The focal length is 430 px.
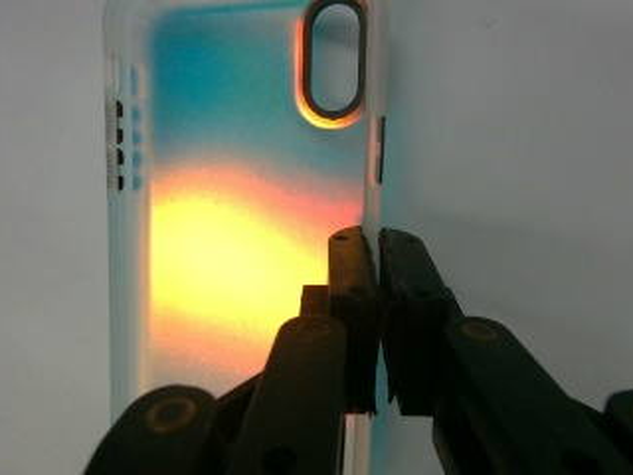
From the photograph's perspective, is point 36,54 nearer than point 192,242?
No

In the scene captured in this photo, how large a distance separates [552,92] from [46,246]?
154 millimetres

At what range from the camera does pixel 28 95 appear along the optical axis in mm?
137

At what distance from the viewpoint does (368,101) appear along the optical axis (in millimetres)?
89

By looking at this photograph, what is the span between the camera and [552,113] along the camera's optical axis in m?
0.102

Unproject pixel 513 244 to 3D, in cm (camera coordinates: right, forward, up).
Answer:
(5.0, 10.7, -0.2)

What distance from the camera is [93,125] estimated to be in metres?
0.133

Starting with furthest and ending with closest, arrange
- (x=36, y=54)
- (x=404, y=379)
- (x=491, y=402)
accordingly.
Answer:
(x=36, y=54)
(x=404, y=379)
(x=491, y=402)

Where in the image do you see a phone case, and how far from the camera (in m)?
(214, 198), 0.096 m

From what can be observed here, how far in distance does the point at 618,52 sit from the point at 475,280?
0.063 metres

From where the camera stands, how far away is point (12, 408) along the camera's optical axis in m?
0.151

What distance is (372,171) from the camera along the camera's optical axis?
90mm

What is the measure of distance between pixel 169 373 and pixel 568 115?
11.4 cm

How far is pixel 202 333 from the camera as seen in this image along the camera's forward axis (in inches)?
3.92

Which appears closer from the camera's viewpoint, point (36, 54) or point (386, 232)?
point (386, 232)

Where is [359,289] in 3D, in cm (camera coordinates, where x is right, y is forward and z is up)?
(0.8, 7.5, -0.9)

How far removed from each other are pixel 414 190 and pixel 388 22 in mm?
43

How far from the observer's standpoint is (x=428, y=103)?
0.109 meters
